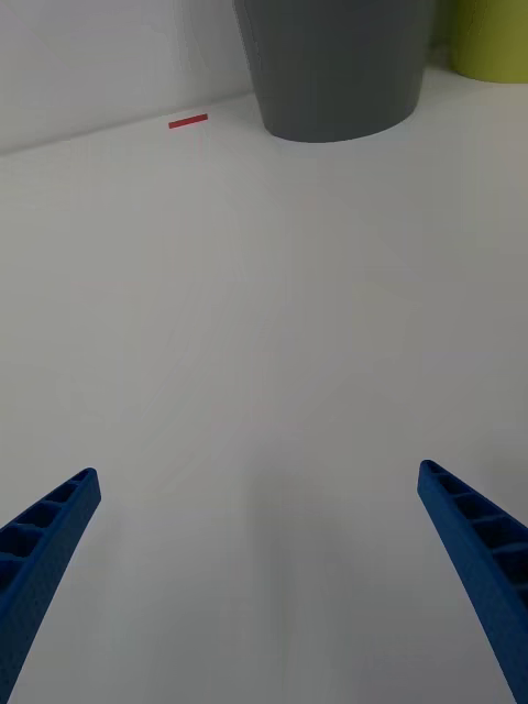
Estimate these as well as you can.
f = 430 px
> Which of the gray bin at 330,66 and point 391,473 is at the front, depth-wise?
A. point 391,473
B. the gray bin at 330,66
A. point 391,473
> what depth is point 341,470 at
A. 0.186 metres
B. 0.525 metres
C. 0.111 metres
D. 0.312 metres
A. 0.186 metres
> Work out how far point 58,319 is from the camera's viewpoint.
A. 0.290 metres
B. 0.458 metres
A. 0.290 metres
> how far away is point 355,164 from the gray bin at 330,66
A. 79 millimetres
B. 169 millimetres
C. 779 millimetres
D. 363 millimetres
A. 79 millimetres
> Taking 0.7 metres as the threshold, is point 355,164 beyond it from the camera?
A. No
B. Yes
A. No
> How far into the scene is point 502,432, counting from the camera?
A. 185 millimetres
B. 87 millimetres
A. 185 millimetres
